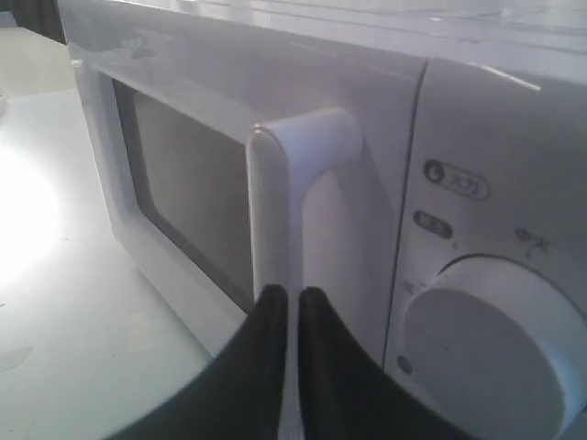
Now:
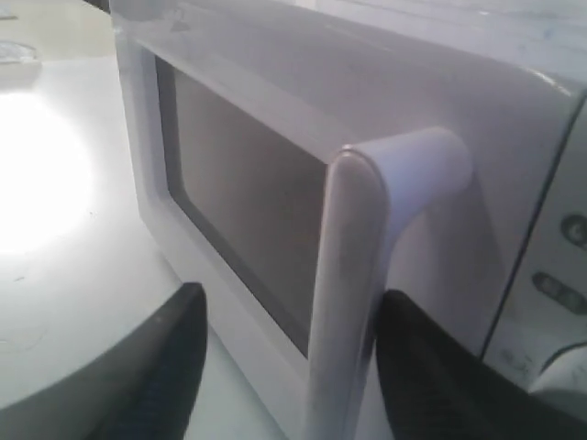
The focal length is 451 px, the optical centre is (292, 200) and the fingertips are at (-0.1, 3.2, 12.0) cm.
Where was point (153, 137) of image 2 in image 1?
[117, 157]
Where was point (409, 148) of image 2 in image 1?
[307, 119]
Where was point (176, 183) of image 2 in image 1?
[144, 198]
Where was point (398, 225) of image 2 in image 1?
[304, 183]
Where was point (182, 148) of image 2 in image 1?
[146, 164]
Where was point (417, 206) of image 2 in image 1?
[318, 165]
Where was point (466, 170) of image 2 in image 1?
[356, 138]
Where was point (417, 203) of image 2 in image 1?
[318, 163]
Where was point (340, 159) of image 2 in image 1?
[252, 136]
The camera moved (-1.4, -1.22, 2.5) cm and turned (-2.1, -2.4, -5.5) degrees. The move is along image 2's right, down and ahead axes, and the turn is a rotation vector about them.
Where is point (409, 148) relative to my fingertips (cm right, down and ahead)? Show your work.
Same point in image 1: (307, 119)
Lens distortion: small
Without the rotation = (307, 119) rotated by (2.1, 2.4, 5.5) degrees = (335, 104)
Parallax in x = 335 - 409 = -74 px
Pixels from centre = 335 - 292 = 43 px
Depth = (focal length × move right - pixels from centre × move ahead) / parallax = (451 × (-1.4) - 43 × 2.5) / (-74) = (-631.4 - 107.5) / (-74) = -738.9 / (-74) = 10.0 cm
Right of the camera = (x - centre x) × depth / focal length = (409 - 292) × 10.0 / 451 = 2.6 cm
Down from the camera = (y - centre y) × depth / focal length = (148 - 200) × 10.0 / 451 = -1.2 cm
From the fingertips = (right, down, depth) - fingertips = (2.6, -1.2, 10.0) - (-0.1, 3.2, 12.0) = (2.7, -4.4, -2.0) cm
Between the fingers? no
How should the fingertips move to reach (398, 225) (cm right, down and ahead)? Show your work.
Same point in image 1: (304, 183)
Lens distortion: small
Without the rotation = (304, 183) rotated by (2.1, 2.4, 5.5) degrees = (325, 169)
Parallax in x = 325 - 398 = -73 px
Pixels from centre = 325 - 292 = 33 px
Depth = (focal length × move right - pixels from centre × move ahead) / parallax = (451 × (-1.4) - 33 × 2.5) / (-73) = (-631.4 - 82.5) / (-73) = -713.9 / (-73) = 9.8 cm
Right of the camera = (x - centre x) × depth / focal length = (398 - 292) × 9.8 / 451 = 2.3 cm
Down from the camera = (y - centre y) × depth / focal length = (225 - 200) × 9.8 / 451 = 0.5 cm
From the fingertips = (right, down, depth) - fingertips = (2.3, 0.5, 9.8) - (-0.1, 3.2, 12.0) = (2.4, -2.7, -2.2) cm
Between the fingers? no
